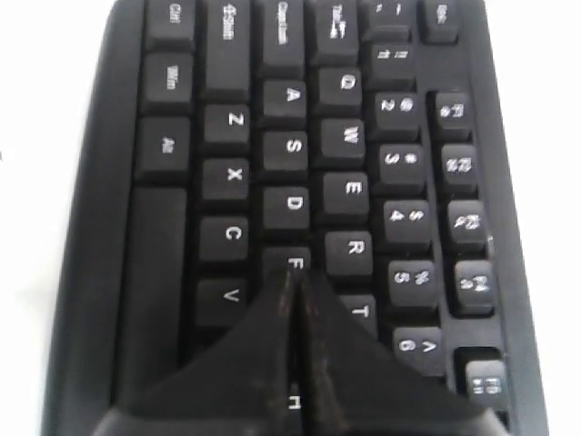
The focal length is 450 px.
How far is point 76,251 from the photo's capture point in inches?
5.44

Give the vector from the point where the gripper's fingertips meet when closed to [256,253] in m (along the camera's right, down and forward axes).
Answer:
(-0.012, -0.017, 0.017)

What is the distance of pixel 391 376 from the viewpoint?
6.7 centimetres

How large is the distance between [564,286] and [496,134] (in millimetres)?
62

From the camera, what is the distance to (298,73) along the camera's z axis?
0.504 ft

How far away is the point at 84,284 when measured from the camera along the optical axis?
134 millimetres

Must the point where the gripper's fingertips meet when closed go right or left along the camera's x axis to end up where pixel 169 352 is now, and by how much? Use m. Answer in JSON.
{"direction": "left", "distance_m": 0.036}

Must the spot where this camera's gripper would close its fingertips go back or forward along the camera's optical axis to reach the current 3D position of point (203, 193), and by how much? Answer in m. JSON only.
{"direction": "forward", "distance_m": 0.019}

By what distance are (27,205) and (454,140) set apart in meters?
0.146

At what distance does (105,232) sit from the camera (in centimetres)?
13.8

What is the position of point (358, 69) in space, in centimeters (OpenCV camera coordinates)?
(2.4, -4.5, 15.6)

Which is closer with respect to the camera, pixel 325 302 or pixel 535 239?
pixel 325 302

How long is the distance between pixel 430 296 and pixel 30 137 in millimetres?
146

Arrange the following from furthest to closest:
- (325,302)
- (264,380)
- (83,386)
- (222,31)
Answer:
(222,31), (83,386), (325,302), (264,380)

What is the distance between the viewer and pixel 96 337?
13.0 centimetres

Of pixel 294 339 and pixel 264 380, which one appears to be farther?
pixel 294 339

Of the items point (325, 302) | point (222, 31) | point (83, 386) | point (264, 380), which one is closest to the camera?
point (264, 380)

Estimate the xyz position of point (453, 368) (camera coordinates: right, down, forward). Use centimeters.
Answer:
(4.7, 4.9, 13.2)

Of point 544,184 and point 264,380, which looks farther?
point 544,184

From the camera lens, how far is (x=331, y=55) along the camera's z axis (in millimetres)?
155

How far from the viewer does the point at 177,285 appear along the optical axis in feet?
0.433

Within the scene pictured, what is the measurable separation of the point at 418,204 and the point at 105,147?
0.335 ft

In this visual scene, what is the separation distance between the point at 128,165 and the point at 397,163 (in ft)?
0.284

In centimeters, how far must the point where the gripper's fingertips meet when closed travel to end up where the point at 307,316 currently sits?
3.1

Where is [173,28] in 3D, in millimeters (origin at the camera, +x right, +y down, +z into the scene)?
(-40, -59, 155)

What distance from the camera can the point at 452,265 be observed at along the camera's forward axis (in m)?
0.138

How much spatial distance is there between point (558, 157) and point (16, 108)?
0.205 meters
